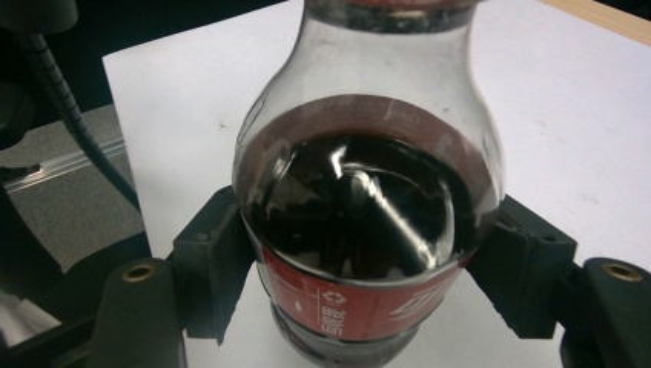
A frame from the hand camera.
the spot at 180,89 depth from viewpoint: 331 millimeters
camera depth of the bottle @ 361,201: 68 millimeters
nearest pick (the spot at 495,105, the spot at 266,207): the spot at 266,207
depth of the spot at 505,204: 92 millimeters
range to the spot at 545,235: 77 millimeters
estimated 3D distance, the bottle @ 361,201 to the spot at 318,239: 12 millimeters
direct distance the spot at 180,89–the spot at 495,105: 296 millimeters
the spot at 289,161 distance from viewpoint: 73 millimeters
